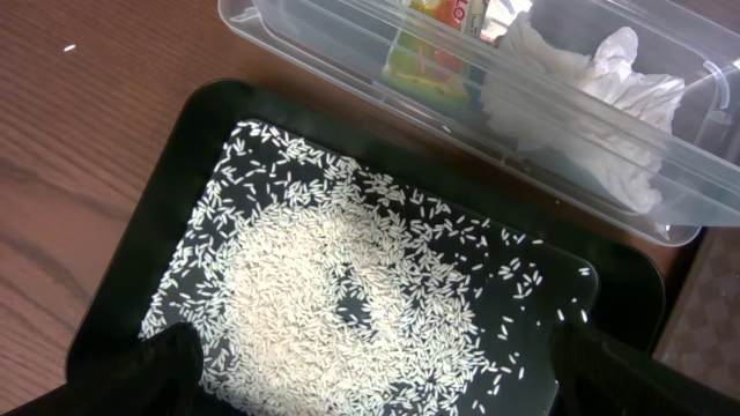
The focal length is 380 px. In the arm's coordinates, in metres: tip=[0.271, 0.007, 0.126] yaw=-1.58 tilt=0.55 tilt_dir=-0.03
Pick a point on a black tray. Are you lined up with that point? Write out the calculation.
Black tray: at (227, 103)
Going straight down, the gripper lands at: (366, 284)
Error right in the picture ≈ -0.083 m
Error up in the picture ≈ 0.105 m
Picture right, in the arm's axes = (cos(yaw), sin(yaw)) = (cos(-1.58), sin(-1.58)) = (-0.009, -1.000)
Picture up, in the arm's axes = (-sin(yaw), cos(yaw)) = (1.000, -0.009)
Move = error right × picture right + error up × picture up = -0.083 × (-0.009, -1.000) + 0.105 × (1.000, -0.009) = (0.106, 0.082) m
Target = tip + move = (0.271, 0.007) + (0.106, 0.082) = (0.377, 0.089) m
Distance to move = √(0.106² + 0.082²) = 0.134 m
Lined up (within 0.02 m)? 0.134 ≥ 0.02, so no
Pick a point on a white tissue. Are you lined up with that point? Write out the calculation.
White tissue: at (645, 96)
Going straight down, the gripper lands at: (366, 284)
Error right in the picture ≈ 0.149 m
Error up in the picture ≈ 0.105 m
Picture right, in the arm's axes = (cos(yaw), sin(yaw)) = (cos(-1.58), sin(-1.58)) = (-0.009, -1.000)
Picture up, in the arm's axes = (-sin(yaw), cos(yaw)) = (1.000, -0.009)
Move = error right × picture right + error up × picture up = 0.149 × (-0.009, -1.000) + 0.105 × (1.000, -0.009) = (0.104, -0.150) m
Target = tip + move = (0.271, 0.007) + (0.104, -0.150) = (0.375, -0.143) m
Distance to move = √(0.104² + (-0.150)²) = 0.183 m
Lined up (within 0.02 m)? 0.183 ≥ 0.02, so no
